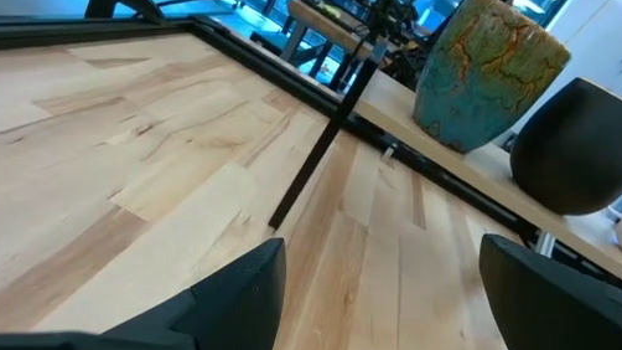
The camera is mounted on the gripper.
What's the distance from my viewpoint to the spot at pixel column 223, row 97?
Roughly 23.1 inches.
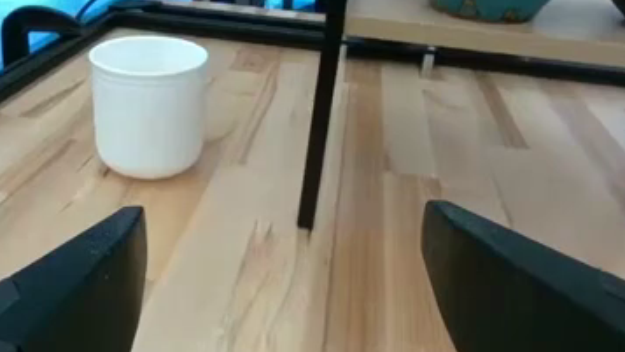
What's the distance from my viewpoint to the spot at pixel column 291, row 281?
Roughly 13.8 inches.
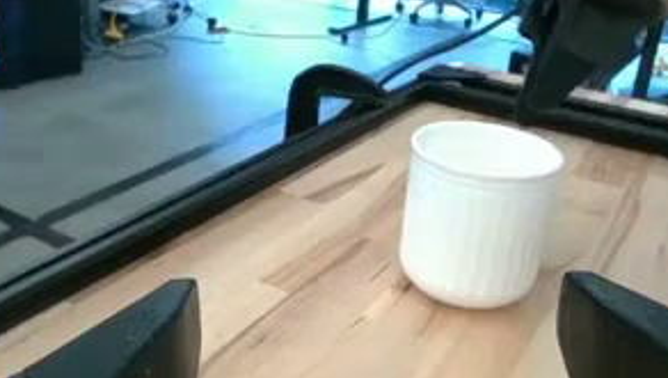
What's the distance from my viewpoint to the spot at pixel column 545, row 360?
Roughly 15.9 inches.
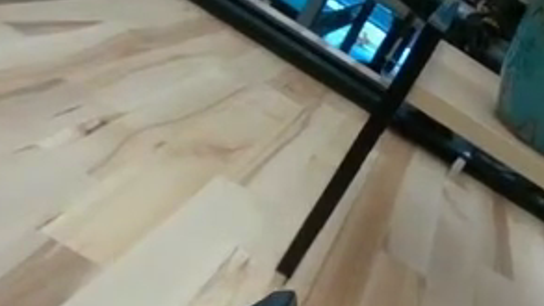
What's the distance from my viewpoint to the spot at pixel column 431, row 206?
Roughly 23.2 inches.
